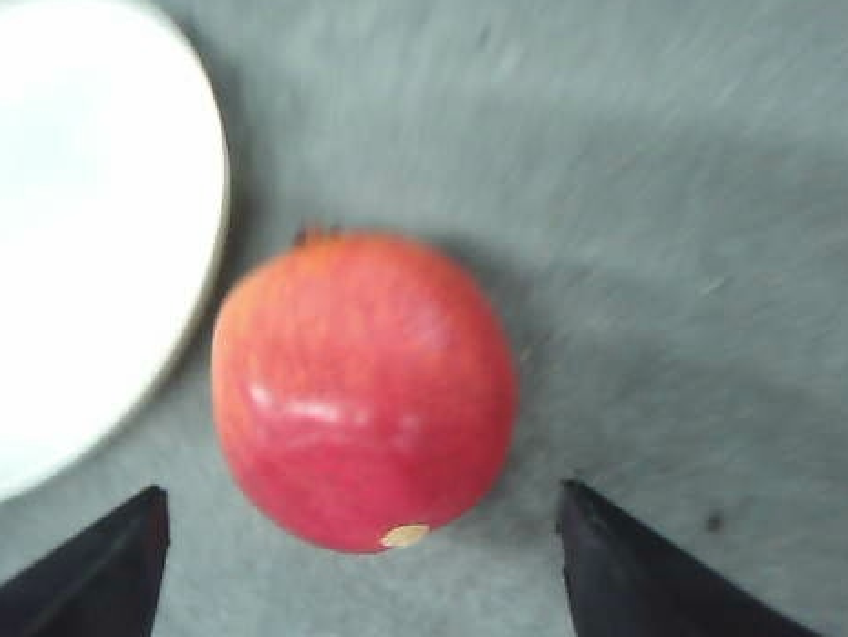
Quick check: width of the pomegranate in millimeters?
72 millimetres

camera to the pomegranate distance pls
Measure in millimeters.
176 millimetres

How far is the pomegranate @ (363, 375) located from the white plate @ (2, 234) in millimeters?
211 millimetres

